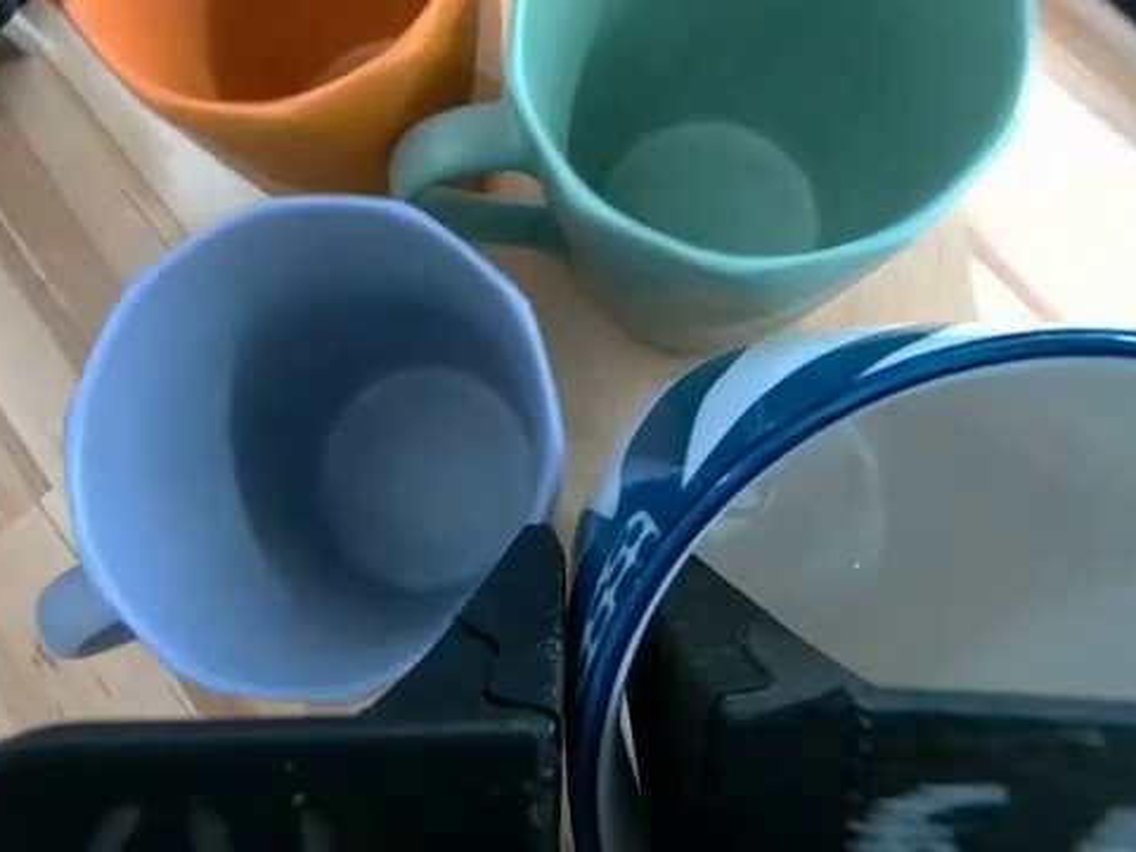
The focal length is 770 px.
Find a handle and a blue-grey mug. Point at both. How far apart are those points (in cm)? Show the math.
Handle: at (81, 628), depth ≈ 14.8 cm
Blue-grey mug: at (313, 441), depth ≈ 21.1 cm
Difference in the image plane ≈ 4.5 cm
Depth difference = 21.1 - 14.8 = 6.3 cm
Straight-line distance = sqrt(difference in the image plane^2 + depth difference^2) = sqrt(4.5^2 + 6.3^2) = 7.7 cm
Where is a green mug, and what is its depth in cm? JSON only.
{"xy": [749, 138], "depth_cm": 22.4}
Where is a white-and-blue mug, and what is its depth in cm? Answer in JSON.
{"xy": [964, 488], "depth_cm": 11.6}
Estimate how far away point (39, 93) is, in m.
0.314
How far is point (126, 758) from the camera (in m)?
0.034
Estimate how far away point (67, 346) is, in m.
0.296
